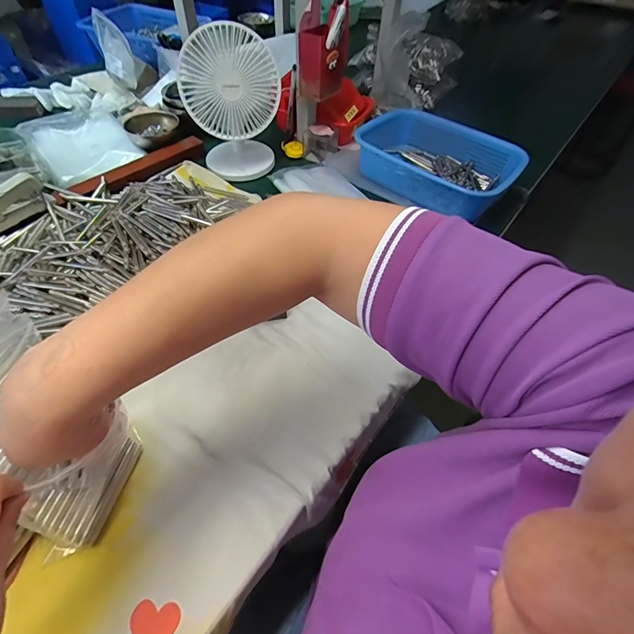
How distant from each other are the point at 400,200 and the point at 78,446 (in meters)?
0.63

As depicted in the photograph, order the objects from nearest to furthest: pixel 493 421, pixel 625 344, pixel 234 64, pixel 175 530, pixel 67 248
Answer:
pixel 625 344 → pixel 493 421 → pixel 175 530 → pixel 67 248 → pixel 234 64

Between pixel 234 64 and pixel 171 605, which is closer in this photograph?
pixel 171 605

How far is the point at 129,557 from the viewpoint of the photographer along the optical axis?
1.118ft

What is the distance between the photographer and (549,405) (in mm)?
181

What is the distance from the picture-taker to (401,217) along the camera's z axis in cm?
21.7

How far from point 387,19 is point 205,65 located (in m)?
0.55

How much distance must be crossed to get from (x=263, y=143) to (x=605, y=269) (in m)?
1.35

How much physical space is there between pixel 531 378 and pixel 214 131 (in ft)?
2.23

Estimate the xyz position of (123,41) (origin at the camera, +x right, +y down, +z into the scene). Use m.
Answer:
(-0.468, -0.666, 0.898)

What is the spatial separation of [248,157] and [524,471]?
764 millimetres

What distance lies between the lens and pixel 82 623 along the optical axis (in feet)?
1.02

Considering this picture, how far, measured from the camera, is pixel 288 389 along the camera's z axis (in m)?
0.45

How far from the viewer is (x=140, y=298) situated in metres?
0.22

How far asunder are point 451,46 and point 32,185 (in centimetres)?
96.3

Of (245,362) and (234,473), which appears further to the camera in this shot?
(245,362)

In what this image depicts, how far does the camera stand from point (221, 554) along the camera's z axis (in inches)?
13.50

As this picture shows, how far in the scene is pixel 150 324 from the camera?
0.711 feet

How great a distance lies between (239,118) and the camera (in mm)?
682

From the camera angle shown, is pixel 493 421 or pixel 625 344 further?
pixel 493 421

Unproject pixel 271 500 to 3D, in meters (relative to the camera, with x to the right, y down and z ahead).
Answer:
(-0.045, 0.181, 0.367)

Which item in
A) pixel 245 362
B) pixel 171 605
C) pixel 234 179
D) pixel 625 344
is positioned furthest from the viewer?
pixel 234 179

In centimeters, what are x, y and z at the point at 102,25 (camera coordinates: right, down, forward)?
(-51.6, -70.2, 89.5)
